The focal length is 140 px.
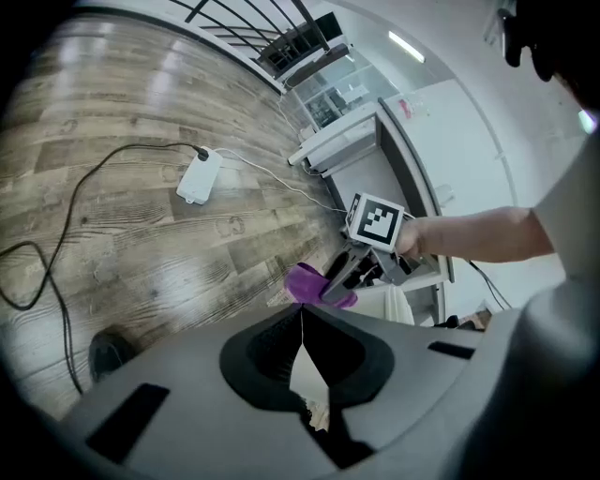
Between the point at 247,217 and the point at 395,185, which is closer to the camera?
the point at 247,217

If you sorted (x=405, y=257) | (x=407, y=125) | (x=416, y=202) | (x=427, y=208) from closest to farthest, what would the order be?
1. (x=405, y=257)
2. (x=427, y=208)
3. (x=416, y=202)
4. (x=407, y=125)

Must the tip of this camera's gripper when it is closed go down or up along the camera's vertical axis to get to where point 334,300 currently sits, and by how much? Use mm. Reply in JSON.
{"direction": "down", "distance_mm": 63}

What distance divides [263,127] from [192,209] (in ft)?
2.865

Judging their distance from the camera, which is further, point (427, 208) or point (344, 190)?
point (344, 190)

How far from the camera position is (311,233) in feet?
2.886

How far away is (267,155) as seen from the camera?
0.774 metres

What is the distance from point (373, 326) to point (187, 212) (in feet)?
1.493

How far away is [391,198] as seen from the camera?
4.281 ft

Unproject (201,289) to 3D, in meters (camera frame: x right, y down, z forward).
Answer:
(-0.247, 0.138, 0.302)

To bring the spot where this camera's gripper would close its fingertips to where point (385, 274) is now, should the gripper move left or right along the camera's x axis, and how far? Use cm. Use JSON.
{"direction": "right", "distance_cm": 11.6}

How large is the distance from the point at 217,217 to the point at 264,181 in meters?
0.344

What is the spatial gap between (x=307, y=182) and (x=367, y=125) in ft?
2.487

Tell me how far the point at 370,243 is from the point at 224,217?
42.6 cm

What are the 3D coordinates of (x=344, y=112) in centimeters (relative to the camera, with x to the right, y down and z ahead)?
(120.6, -329.5, 302.5)

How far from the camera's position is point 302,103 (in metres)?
3.245

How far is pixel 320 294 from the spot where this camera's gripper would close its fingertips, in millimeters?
142

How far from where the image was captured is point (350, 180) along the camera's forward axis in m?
1.479

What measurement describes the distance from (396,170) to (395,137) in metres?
0.541

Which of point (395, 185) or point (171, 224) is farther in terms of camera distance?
point (395, 185)

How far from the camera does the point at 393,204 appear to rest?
0.564 feet

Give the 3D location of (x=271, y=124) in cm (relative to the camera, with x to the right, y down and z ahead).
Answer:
(-23.0, -90.3, 98.1)

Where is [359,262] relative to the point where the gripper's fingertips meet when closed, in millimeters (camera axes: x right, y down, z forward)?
(81, -12, 90)

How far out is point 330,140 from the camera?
2.723ft

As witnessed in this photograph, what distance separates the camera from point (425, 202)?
2.044 ft

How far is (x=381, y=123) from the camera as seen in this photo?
77.9cm

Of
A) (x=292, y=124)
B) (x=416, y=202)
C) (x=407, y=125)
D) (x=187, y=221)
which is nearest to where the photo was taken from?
(x=187, y=221)
